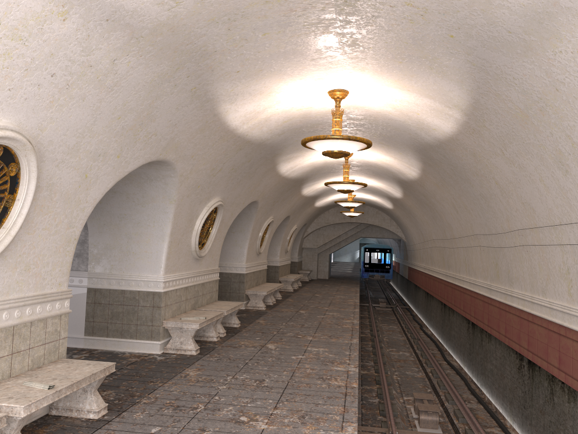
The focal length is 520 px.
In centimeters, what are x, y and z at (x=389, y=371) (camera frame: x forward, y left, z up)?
(1206, -234, -359)

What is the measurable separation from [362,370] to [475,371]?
2480 mm

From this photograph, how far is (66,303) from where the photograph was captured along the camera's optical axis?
5.51 meters

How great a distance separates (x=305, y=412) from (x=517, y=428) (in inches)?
180

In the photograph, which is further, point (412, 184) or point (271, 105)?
point (412, 184)

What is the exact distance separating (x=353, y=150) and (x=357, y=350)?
3.78 metres

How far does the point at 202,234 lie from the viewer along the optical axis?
32.3 ft

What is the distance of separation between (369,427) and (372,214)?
1884 centimetres

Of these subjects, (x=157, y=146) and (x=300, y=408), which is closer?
(x=300, y=408)

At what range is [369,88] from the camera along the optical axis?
23.3ft

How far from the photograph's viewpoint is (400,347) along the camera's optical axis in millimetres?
15554

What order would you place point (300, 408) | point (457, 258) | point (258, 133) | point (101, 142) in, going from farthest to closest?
point (457, 258) > point (258, 133) > point (300, 408) > point (101, 142)

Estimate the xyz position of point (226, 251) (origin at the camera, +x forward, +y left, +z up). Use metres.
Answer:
(14.28, 1.73, -0.94)

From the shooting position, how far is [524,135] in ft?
18.6

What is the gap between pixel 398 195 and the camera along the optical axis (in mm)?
16970

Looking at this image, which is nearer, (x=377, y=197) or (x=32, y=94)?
(x=32, y=94)

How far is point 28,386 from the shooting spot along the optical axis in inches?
174

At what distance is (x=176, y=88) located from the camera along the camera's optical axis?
5.56m

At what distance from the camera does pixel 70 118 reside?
15.0 feet

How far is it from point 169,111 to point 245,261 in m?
8.67

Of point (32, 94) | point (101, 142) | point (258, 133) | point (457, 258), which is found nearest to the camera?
point (32, 94)

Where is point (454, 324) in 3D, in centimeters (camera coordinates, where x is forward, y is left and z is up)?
(1400, -447, -291)

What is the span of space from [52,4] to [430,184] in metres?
9.63
